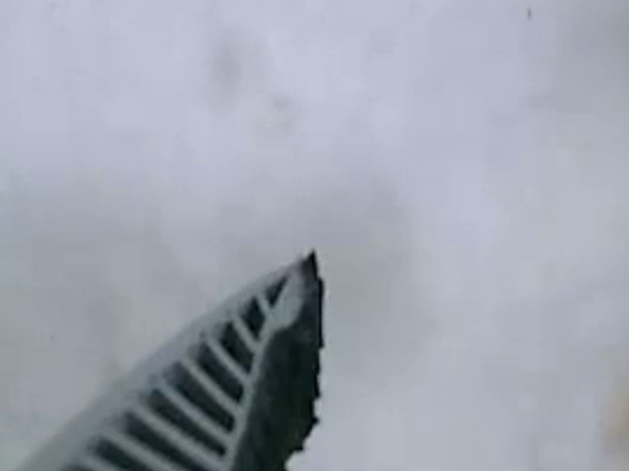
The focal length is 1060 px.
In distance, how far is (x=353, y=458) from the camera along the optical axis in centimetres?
18.0

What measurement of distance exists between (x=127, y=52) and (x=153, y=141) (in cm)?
2.0

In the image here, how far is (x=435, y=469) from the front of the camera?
17.8 cm

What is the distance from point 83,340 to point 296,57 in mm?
64

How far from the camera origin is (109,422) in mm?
102

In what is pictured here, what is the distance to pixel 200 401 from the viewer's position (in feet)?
0.361

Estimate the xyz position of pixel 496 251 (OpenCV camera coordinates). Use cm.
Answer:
(3.2, 0.3, 18.7)

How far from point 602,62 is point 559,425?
0.068 metres

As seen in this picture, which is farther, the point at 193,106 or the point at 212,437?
the point at 193,106

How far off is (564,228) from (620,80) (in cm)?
3.1

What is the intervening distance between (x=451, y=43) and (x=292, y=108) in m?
0.033

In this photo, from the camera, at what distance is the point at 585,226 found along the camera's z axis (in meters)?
0.186

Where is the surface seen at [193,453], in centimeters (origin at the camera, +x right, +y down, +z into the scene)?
(-1.1, 2.0, 10.3)

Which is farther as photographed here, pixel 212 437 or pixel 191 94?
pixel 191 94

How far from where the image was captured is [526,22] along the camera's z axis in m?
0.198

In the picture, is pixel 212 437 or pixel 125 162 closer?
pixel 212 437

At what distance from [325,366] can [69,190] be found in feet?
0.190

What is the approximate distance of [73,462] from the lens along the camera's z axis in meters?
0.098

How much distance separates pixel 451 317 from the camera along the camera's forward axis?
18.4 cm

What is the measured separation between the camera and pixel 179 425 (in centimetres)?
10.6

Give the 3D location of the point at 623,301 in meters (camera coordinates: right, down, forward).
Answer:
(0.053, 0.012, 0.181)
